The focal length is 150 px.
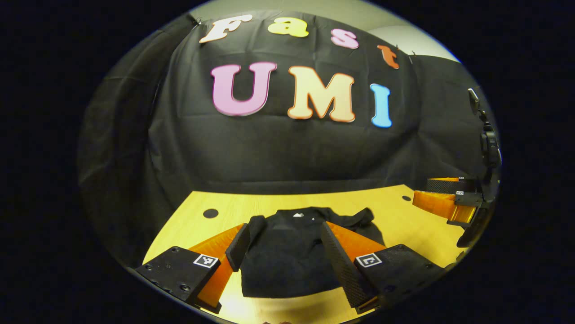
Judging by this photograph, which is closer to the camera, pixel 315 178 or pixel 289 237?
pixel 289 237

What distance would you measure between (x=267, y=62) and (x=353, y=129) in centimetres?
54.5

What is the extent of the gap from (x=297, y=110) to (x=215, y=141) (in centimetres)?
39.3

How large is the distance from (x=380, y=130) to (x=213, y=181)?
0.93 m

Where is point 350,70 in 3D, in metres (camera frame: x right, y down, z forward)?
(0.313, -0.526, 0.512)

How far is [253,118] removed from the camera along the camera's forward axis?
0.57 metres

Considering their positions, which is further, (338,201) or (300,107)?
(300,107)

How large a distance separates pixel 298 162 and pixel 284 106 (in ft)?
0.96

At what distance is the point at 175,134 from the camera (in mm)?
538

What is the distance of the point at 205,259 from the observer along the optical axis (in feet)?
0.19

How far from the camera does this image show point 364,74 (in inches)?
20.39

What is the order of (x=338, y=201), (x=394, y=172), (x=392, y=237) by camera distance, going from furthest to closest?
(x=394, y=172)
(x=338, y=201)
(x=392, y=237)

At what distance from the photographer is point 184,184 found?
0.63 m

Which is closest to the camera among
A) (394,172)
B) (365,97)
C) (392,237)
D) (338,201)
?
(392,237)

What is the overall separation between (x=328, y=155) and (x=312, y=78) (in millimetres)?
418

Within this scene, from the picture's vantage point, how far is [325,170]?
0.69 m

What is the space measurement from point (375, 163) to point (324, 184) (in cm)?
33.7

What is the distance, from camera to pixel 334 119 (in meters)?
0.60

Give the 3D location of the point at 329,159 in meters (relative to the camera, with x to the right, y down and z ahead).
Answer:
(0.205, -0.025, 0.669)

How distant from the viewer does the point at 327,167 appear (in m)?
0.69

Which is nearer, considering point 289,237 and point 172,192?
point 289,237

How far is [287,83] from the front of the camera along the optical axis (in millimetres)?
526

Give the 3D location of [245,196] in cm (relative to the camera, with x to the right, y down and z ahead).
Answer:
(-14.3, 12.8, 45.7)
